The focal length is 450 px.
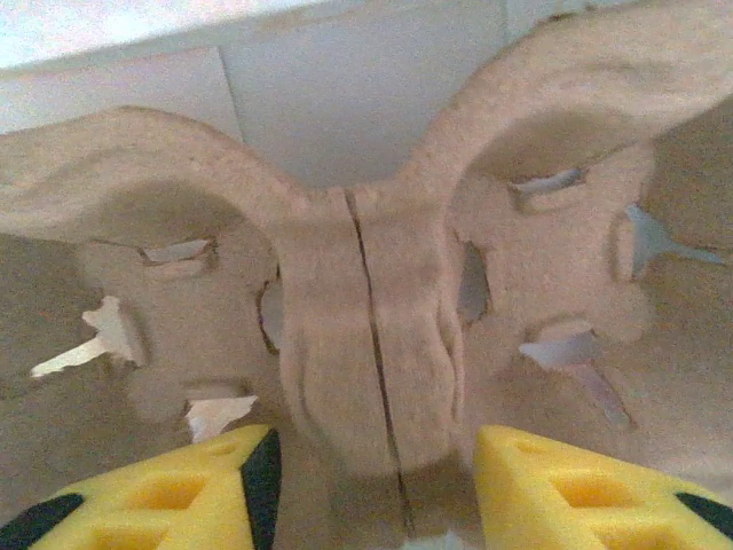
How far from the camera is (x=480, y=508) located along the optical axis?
0.089 metres

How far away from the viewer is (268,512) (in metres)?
0.086

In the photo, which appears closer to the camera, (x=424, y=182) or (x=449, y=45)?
(x=424, y=182)

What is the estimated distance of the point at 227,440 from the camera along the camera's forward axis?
0.082 meters

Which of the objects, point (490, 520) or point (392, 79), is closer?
point (490, 520)

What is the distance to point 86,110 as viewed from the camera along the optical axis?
0.390 feet

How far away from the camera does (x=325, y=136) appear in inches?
4.76

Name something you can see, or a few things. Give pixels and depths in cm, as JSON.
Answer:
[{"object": "brown pulp cup carrier", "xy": [367, 332], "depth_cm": 7.5}]

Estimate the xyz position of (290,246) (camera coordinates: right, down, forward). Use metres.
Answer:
(-0.013, -0.005, 0.073)

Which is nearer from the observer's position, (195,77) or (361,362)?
(361,362)

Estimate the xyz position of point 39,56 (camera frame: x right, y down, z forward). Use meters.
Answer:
(-0.083, -0.057, 0.113)

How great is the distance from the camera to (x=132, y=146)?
7.1cm

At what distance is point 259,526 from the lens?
0.079m

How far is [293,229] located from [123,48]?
0.265 ft

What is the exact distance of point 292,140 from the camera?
12.1 centimetres

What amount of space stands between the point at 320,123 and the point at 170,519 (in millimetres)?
96

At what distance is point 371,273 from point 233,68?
0.075m

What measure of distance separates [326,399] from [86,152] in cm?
5.6
